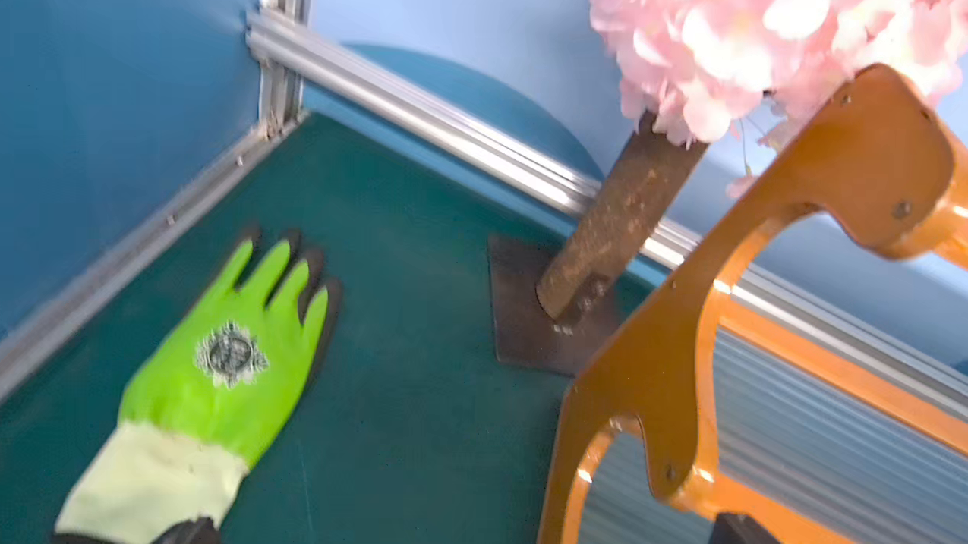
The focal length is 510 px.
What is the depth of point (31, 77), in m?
0.281
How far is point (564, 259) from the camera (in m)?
0.426
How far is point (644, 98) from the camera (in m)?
0.311
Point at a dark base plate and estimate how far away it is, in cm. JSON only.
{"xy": [539, 343], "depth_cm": 43.0}
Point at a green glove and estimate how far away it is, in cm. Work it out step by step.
Pixel: (210, 400)
Opposite edges: (142, 366), (268, 448)
Span in pixels = sqrt((268 - 142)^2 + (448 - 366)^2) = 150 px
Real span: about 8.8 cm
Depth = focal length * real span / span in pixels = 510 * 8.8 / 150 = 29.9 cm
